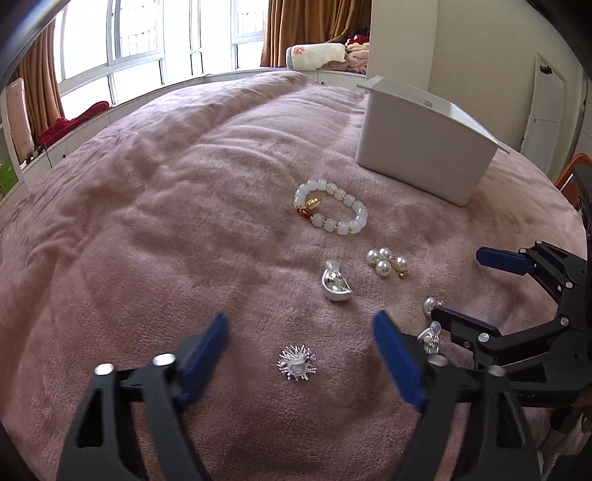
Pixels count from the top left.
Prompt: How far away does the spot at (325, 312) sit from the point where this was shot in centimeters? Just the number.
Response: 13.4

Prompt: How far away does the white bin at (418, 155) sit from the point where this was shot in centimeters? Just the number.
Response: 20.8

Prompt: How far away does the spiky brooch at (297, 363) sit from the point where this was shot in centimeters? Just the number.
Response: 11.1

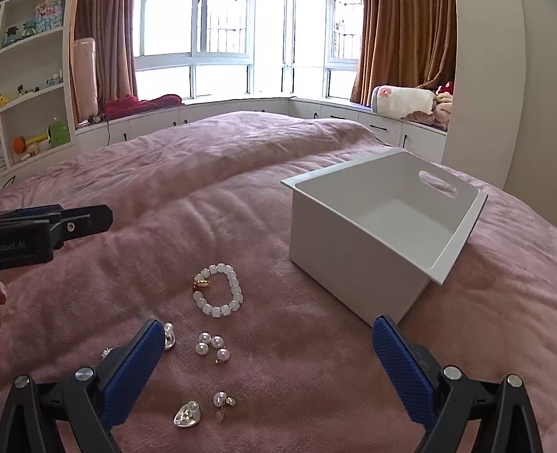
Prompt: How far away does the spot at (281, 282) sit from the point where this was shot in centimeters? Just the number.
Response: 27.8

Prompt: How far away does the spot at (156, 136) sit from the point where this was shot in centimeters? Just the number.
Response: 93.1

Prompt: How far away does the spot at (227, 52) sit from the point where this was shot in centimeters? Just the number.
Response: 209.9

